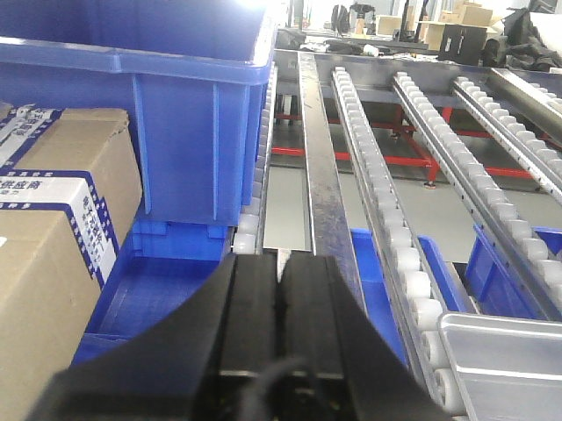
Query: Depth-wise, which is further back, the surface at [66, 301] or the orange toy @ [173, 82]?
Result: can't see any orange toy
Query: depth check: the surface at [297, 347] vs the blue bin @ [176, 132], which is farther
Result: blue bin @ [176, 132]
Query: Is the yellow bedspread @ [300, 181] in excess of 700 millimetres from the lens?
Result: no yellow bedspread visible
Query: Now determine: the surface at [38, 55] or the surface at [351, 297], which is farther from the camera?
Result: surface at [38, 55]
